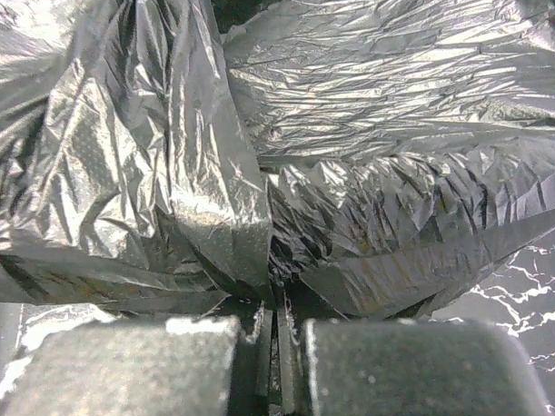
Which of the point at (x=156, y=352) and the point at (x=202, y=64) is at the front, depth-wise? the point at (x=156, y=352)
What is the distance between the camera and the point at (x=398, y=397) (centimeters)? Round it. 3 centimeters
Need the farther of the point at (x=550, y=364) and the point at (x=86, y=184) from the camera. the point at (x=86, y=184)
